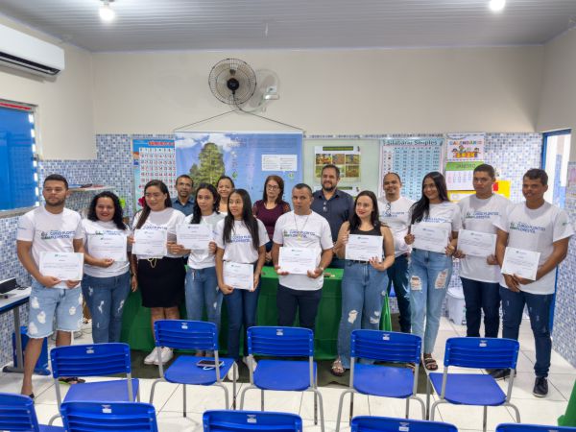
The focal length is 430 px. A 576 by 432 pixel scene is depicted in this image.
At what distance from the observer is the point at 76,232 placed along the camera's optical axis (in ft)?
10.9

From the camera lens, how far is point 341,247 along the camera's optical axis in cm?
352

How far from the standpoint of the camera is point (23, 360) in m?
3.88

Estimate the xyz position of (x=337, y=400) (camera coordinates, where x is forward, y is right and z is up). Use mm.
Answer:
(3344, 388, -1450)

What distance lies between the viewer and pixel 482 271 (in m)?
3.65

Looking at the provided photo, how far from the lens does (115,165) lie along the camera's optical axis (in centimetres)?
556

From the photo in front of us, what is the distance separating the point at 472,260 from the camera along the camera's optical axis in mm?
3680

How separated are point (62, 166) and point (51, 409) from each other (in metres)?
2.68

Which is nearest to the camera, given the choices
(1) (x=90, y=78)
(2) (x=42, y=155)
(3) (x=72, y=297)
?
(3) (x=72, y=297)

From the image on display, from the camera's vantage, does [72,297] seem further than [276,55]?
No

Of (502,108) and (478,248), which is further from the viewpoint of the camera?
(502,108)

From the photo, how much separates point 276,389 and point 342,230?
1.39 m

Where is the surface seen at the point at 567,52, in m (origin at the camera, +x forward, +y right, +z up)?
(4.45, 2.92, 1.71)

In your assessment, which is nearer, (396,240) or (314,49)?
(396,240)

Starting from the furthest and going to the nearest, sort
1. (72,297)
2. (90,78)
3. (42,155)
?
(90,78) > (42,155) > (72,297)

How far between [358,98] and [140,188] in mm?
3020

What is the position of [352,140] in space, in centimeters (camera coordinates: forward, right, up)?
(536, 81, 95)

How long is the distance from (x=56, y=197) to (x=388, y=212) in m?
2.79

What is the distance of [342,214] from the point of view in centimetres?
404

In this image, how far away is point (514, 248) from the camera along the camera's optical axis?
11.0 feet

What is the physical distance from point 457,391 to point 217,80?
4338 millimetres

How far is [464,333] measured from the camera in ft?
15.7

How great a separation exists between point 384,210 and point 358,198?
72 centimetres
